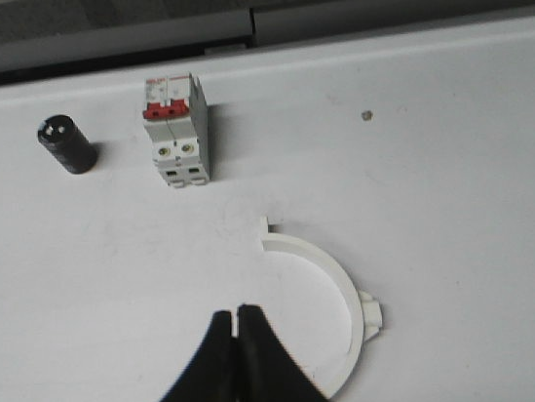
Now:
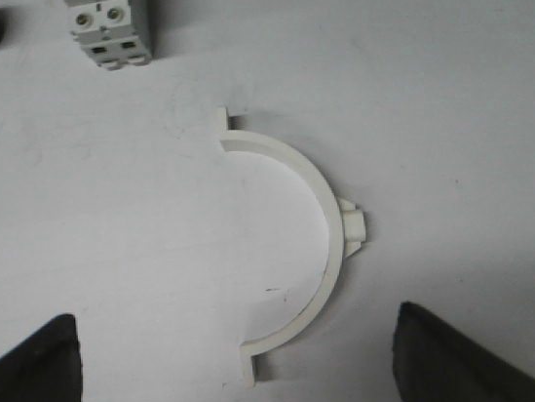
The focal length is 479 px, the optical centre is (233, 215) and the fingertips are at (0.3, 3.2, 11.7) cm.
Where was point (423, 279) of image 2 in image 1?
[434, 363]
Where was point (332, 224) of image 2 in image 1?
[354, 313]
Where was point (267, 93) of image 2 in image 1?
[300, 207]
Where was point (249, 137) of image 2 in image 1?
[285, 238]
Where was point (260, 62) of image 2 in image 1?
[294, 185]
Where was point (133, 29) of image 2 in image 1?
[199, 159]
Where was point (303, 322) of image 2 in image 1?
[328, 394]
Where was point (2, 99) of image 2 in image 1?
[90, 206]
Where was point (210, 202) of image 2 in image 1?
[252, 291]
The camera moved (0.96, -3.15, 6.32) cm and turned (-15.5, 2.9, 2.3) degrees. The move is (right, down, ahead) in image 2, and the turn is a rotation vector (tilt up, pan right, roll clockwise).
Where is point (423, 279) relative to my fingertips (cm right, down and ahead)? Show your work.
In image 1: (434, 363)
Lens distortion: small
Corrected for the turn = (434, 363) rotated by (15.5, -2.9, -2.3) degrees = (401, 220)
Parallax in y = 220 - 279 = -59 px
Pixels from centre = 220 - 215 = 5 px
Depth = (focal length * move down - pixels from centre * move ahead) / parallax = (479 * (-3.15) - 5 * 6.32) / (-59) = (-1508.85 - 31.6) / (-59) = -1540.45 / (-59) = 26.1 cm
Right of the camera = (x - centre x) * depth / focal length = (423 - 233) * 26.1 / 479 = 10.4 cm
Down from the camera = (y - centre y) * depth / focal length = (279 - 215) * 26.1 / 479 = 3.5 cm
From the fingertips = (right, down, depth) - fingertips = (10.4, 3.5, 26.1) - (0.3, 3.2, 11.7) = (10.1, 0.3, 14.4) cm
Is that point where the fingertips would close? no
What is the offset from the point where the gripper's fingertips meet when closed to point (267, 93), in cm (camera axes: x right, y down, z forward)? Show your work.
In image 1: (300, 207)
Lens distortion: small
Corrected for the turn = (300, 207) rotated by (15.5, -2.9, -2.3) degrees = (275, 72)
Parallax in y = 72 - 93 = -21 px
Pixels from centre = 72 - 215 = -143 px
Depth = (focal length * move down - pixels from centre * move ahead) / parallax = (479 * (-3.15) - (-143) * 6.32) / (-21) = (-1508.85 - (-903.76)) / (-21) = -605.09 / (-21) = 28.8 cm
Right of the camera = (x - centre x) * depth / focal length = (267 - 233) * 28.8 / 479 = 2.0 cm
Down from the camera = (y - centre y) * depth / focal length = (93 - 215) * 28.8 / 479 = -7.3 cm
From the fingertips = (right, down, depth) - fingertips = (2.0, -7.3, 28.8) - (0.3, 3.2, 11.7) = (1.7, -10.5, 17.1) cm
Is that point where the fingertips would close? no
